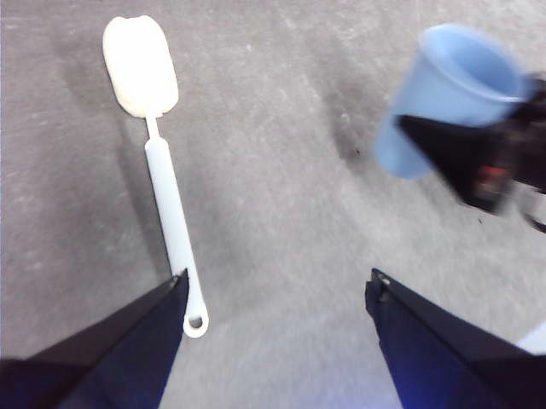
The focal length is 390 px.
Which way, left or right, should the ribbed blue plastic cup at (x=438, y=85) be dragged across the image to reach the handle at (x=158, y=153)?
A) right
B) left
B
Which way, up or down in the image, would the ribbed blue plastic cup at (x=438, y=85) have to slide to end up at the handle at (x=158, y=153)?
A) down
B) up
A
